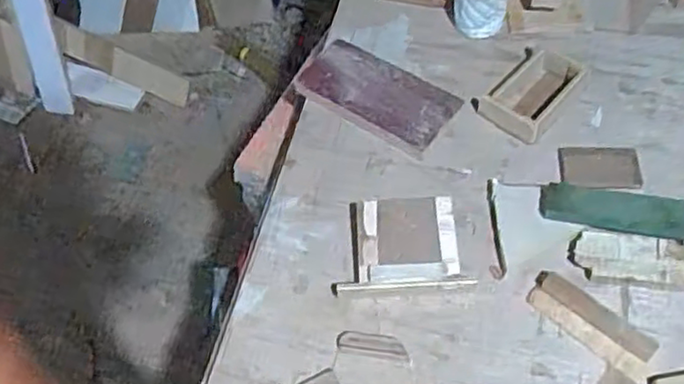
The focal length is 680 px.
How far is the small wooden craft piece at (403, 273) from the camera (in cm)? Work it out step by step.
Endpoints: (331, 291), (476, 279)
Real size ≈ 15.0 cm
Size in the image = √((476 - 331)² + (291 - 279)²) = 145 px
Distance from the camera = focal length · real size / size in the image = 680 · 15.0 / 145 = 70.3 cm
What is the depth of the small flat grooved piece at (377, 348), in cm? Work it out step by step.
Endpoints: (335, 340), (407, 351)
Real size ≈ 7.1 cm
Size in the image = √((407 - 335)² + (351 - 340)²) = 73 px
Distance from the camera = focal length · real size / size in the image = 680 · 7.1 / 73 = 66.1 cm
